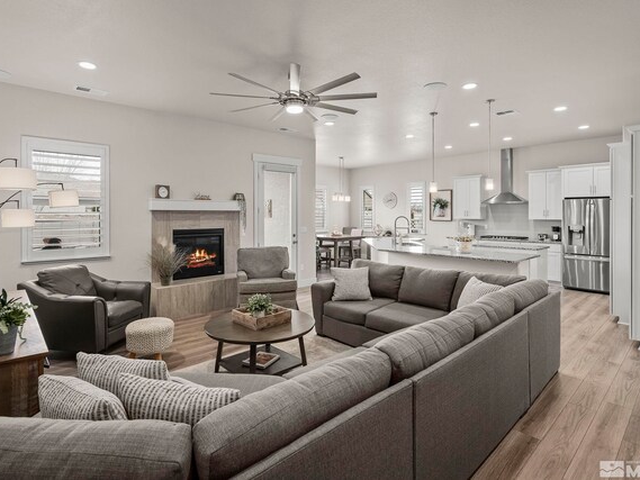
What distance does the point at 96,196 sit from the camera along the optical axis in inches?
180

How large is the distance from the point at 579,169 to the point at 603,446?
589cm

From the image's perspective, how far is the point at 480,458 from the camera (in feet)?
6.75

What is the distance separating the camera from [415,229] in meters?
9.74

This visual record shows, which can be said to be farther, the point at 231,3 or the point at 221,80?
the point at 221,80

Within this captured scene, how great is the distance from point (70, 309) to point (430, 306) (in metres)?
3.43

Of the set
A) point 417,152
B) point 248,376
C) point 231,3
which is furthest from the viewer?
point 417,152

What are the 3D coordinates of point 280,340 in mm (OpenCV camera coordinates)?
(-303, 765, 2810)

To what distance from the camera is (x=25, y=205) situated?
405cm

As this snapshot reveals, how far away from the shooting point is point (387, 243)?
6.62m

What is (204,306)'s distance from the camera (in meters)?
5.24

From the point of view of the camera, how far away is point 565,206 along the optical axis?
6837 millimetres

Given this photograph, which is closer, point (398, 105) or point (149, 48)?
point (149, 48)

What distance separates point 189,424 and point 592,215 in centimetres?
743

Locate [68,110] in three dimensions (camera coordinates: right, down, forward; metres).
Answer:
(-3.02, -1.55, 4.33)

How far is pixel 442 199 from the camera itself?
9.09 m

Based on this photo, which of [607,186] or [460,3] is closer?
[460,3]

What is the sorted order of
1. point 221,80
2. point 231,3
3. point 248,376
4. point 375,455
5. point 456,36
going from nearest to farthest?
point 375,455, point 248,376, point 231,3, point 456,36, point 221,80

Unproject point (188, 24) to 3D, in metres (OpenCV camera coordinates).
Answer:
(-1.01, -1.65, 2.79)

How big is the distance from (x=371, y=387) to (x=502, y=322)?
133cm

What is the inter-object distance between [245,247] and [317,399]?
481cm

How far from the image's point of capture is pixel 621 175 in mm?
4619

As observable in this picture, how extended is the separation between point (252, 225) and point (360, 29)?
12.6 feet
